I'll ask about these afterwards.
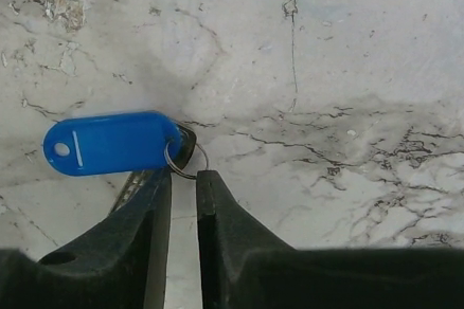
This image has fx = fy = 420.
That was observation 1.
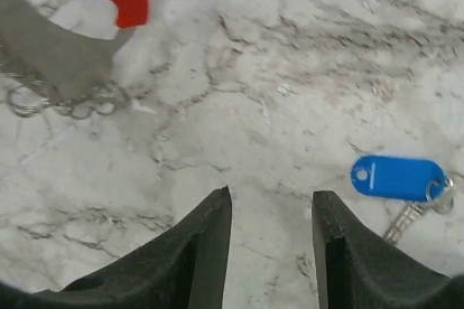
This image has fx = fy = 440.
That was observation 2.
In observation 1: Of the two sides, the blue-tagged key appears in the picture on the left.
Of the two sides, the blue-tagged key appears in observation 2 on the right.
